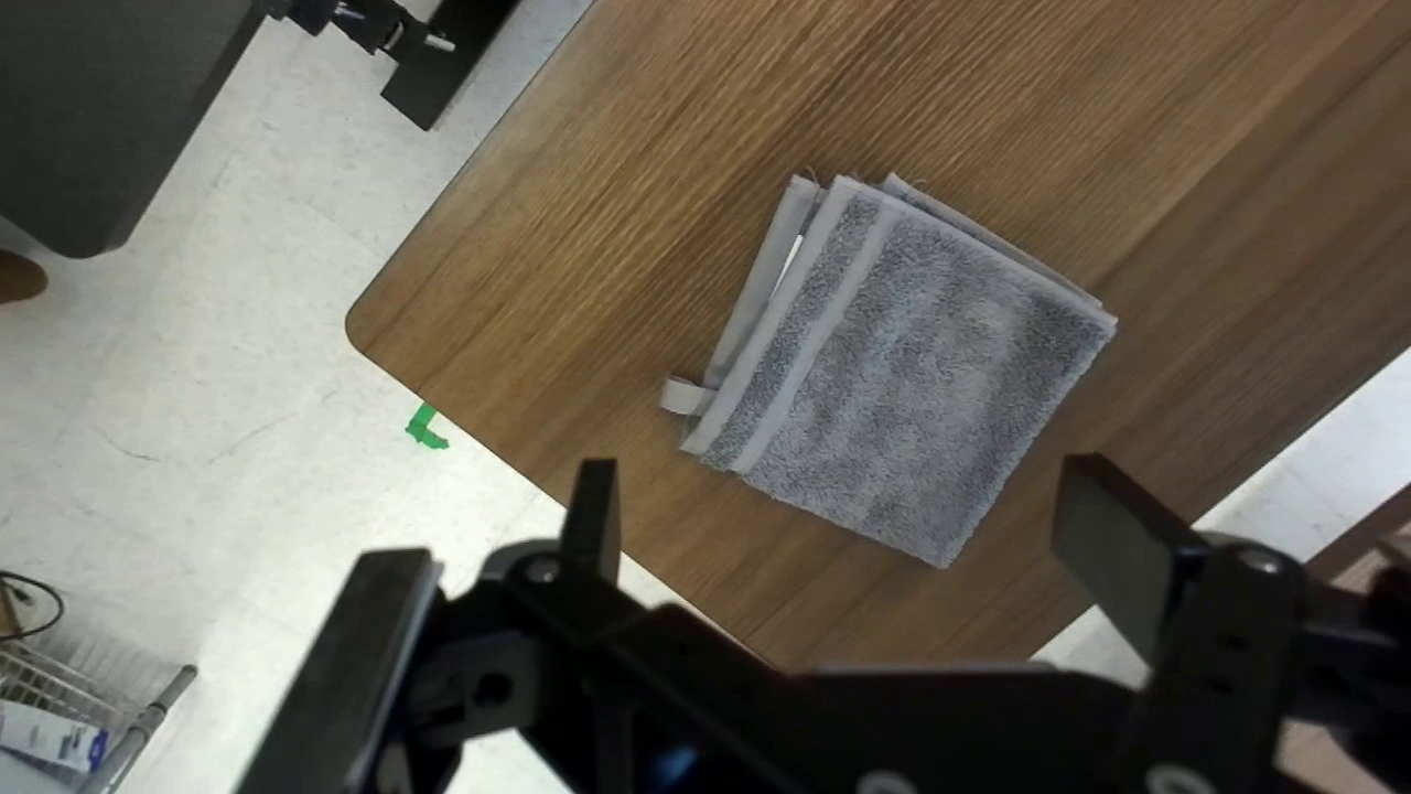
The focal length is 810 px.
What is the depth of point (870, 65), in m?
0.393
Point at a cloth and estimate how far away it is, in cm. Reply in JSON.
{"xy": [918, 351], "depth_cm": 44.0}
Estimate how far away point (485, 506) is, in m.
1.210
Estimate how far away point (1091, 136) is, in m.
0.406
